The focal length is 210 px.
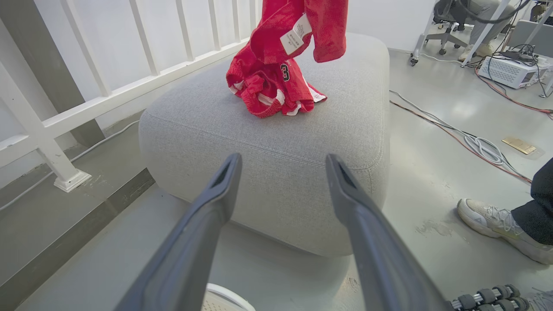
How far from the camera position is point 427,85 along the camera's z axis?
5.053 ft

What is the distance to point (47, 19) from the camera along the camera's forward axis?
1.862ft

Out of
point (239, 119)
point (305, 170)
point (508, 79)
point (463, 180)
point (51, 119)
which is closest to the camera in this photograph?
point (305, 170)

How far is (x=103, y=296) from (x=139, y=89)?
0.589 meters

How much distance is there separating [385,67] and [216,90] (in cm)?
54.9

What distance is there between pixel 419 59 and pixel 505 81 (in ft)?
2.375

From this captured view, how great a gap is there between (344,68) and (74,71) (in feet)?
2.843

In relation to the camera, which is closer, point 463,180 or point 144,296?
point 144,296

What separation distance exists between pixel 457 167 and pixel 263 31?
958 millimetres

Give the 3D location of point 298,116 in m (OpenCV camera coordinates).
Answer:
(0.043, -0.060, 0.394)

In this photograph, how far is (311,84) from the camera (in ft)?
1.613

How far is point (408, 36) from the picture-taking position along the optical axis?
2148 mm

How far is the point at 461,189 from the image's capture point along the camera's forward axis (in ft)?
2.424

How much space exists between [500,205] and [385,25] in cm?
212.4

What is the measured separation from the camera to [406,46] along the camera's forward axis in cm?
220.4

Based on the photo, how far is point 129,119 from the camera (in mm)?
870

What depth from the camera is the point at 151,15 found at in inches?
35.15

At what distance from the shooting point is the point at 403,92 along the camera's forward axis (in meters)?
1.397

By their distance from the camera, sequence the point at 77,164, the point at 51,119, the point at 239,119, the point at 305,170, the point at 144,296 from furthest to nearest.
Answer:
1. the point at 77,164
2. the point at 51,119
3. the point at 239,119
4. the point at 305,170
5. the point at 144,296

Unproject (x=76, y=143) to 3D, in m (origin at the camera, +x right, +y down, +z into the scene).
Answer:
(-0.737, -0.020, 0.755)

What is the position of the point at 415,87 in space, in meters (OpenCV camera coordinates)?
(0.992, -0.435, 1.482)

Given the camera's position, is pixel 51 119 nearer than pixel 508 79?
Yes

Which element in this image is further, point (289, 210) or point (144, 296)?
point (289, 210)
